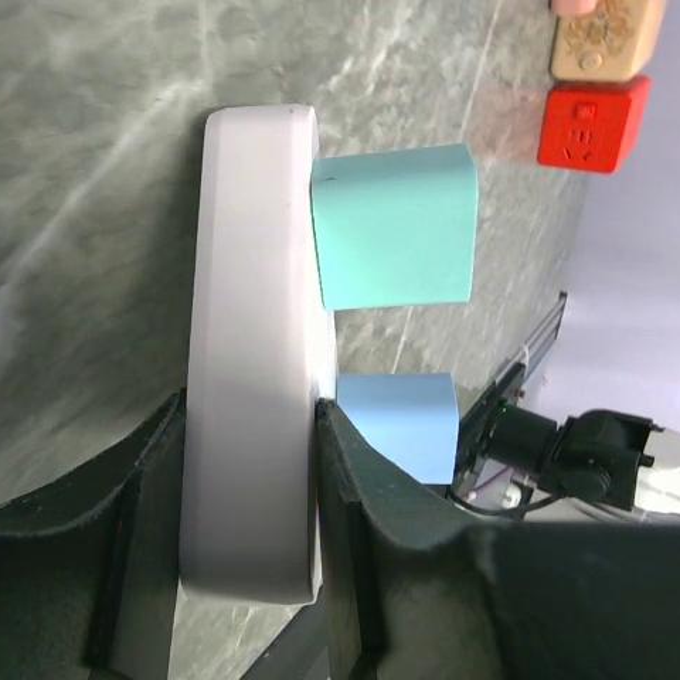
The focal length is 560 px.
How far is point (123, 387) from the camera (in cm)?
17.6
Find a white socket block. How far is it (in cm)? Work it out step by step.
Pixel: (262, 354)
Edge pixels: (246, 599), (280, 105)
Span in the image = sqrt((280 - 246)**2 + (599 - 105)**2) = 495 px
True span ~ 12.6 cm
Depth = focal length * true span / span in the image = 560 * 12.6 / 495 = 14.3 cm
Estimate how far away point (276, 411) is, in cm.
12.8
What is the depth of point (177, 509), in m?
0.118
